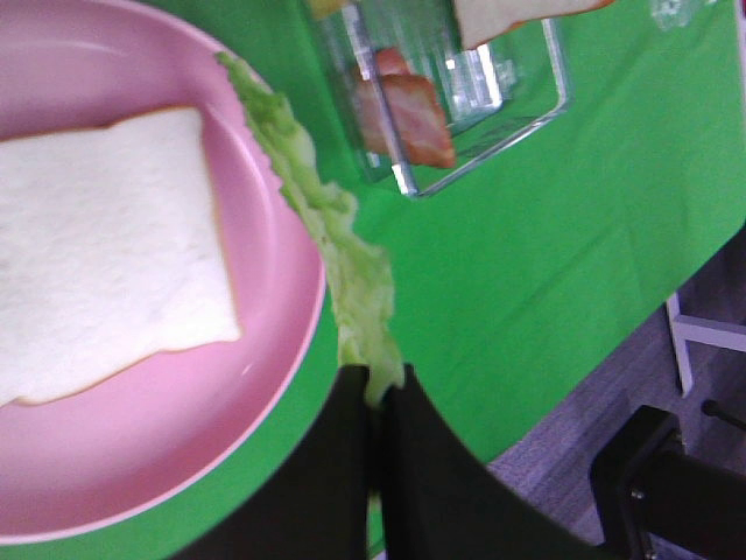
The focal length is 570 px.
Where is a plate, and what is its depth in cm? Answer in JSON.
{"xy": [91, 457], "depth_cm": 24.9}
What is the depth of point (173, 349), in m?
0.252
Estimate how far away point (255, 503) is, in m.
0.071
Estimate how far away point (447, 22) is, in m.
0.350
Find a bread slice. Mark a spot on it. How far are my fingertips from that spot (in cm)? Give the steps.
Where the fingertips would meet: pixel (370, 405), depth ~ 12.1 cm
Bread slice: pixel (114, 279), depth ~ 23.0 cm
Forward = object depth - fingertip depth = 23.0 - 12.1 = 10.9 cm
Right of the fingertips ~ -10.1 cm
Down from the fingertips ~ -2.2 cm
Straight-line distance = sqrt(forward**2 + right**2 + down**2) = sqrt(10.9**2 + (-10.1)**2 + (-2.2)**2) = 15.0 cm
